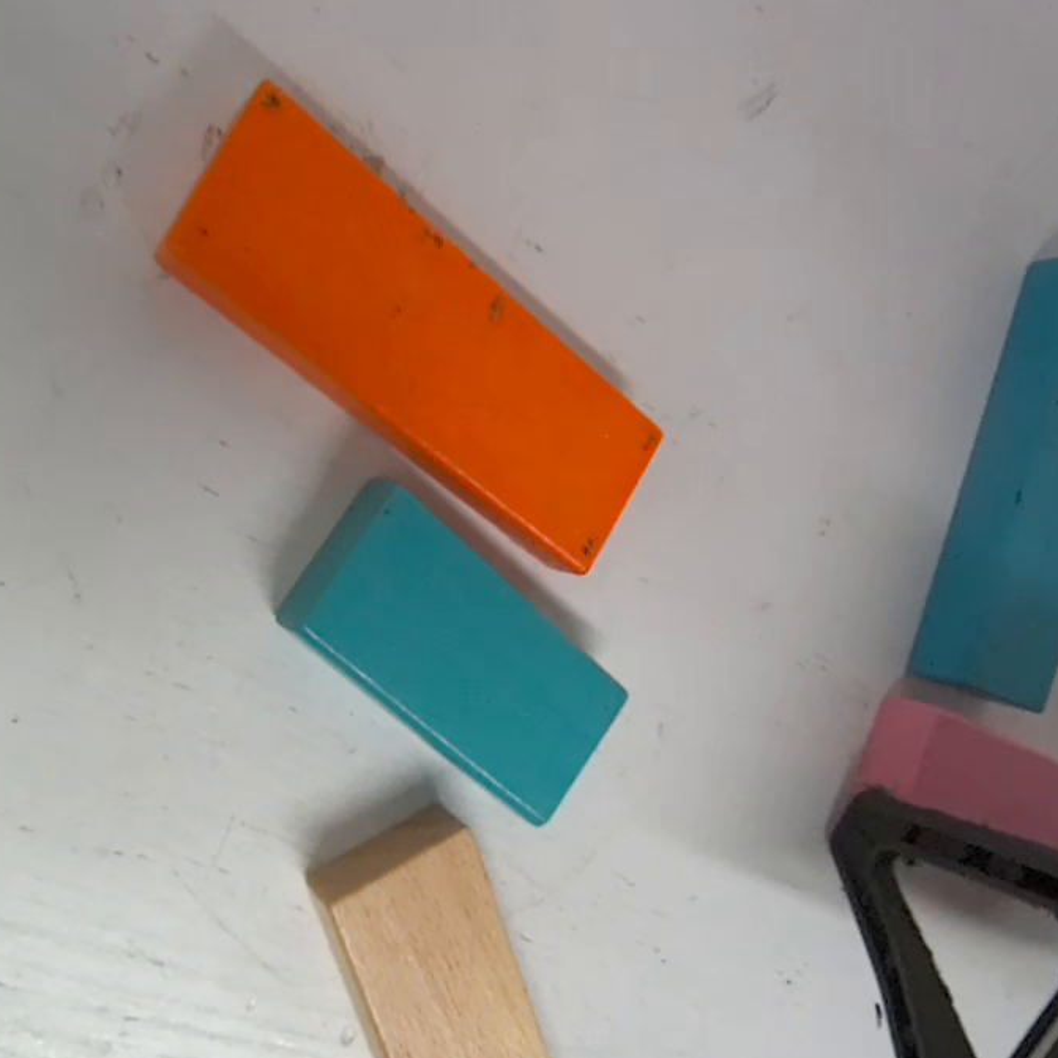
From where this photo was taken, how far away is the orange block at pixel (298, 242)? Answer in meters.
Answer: It's roughly 0.164m from the lens.
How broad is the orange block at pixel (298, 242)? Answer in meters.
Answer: About 0.030m.
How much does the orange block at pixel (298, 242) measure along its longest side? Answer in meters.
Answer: About 0.088m, I think.
